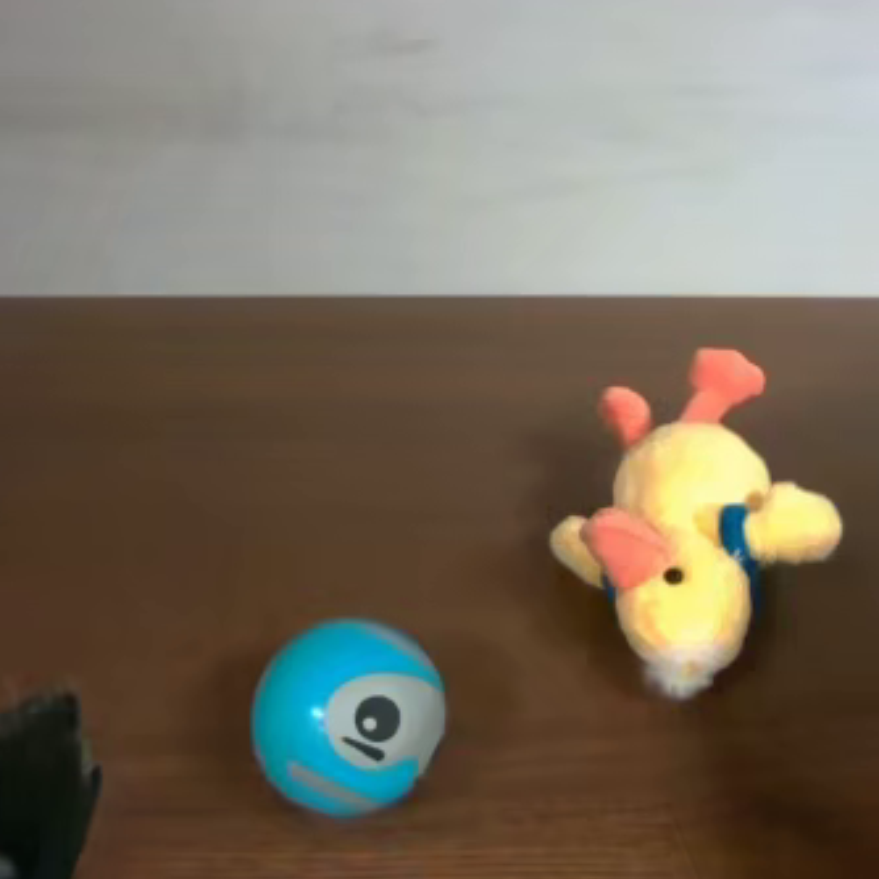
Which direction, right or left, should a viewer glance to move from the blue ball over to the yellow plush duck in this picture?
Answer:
Right.
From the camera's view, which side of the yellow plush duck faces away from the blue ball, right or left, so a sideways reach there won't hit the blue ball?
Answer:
Right.
